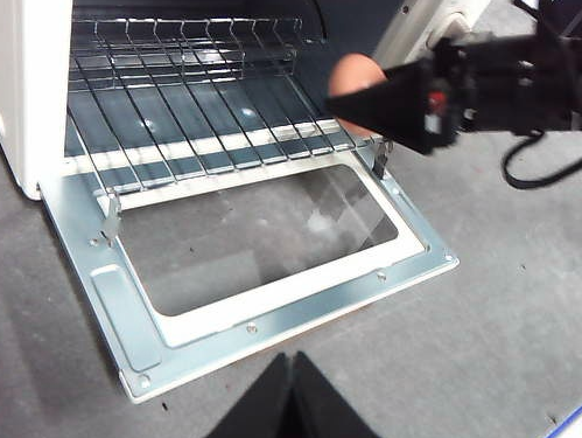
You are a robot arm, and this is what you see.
1. I need to know: is the spot at pixel x=435, y=71 nearer the camera than the spot at pixel x=556, y=334 is? True or false?
True
2. depth of the door seen at x=261, y=310
Measure in m.
Along the camera's viewing axis, the door seen at x=261, y=310 is 0.360 m out.
3. How far away does the egg seen at x=353, y=75 sit from the point where this was shot? Measure in m.
The z-distance from the camera to the egg seen at x=353, y=75 is 0.380 m.
4. Please tell me the depth of the spot at pixel x=123, y=42 as seen from the camera. Measure in m.
The distance between the lens and the spot at pixel x=123, y=42 is 0.507 m.
5. From the camera, how far is the spot at pixel x=222, y=193? Measure in m.
The camera's distance to the spot at pixel x=222, y=193 comes out to 0.463 m.
6. What's the depth to the spot at pixel x=304, y=343? Measure in m.
The scene depth at the spot at pixel x=304, y=343 is 0.401 m.
